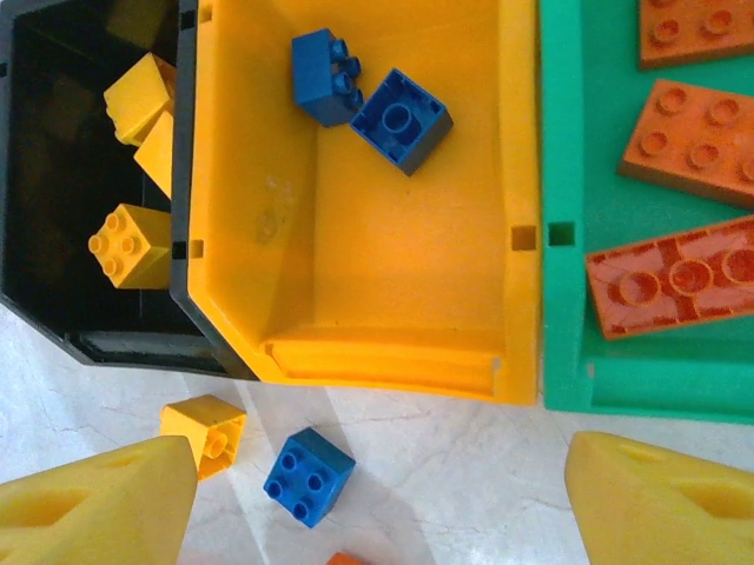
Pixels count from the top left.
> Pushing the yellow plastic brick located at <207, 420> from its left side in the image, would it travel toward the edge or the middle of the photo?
the middle
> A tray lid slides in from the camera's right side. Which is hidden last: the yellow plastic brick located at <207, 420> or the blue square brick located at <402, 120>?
the yellow plastic brick
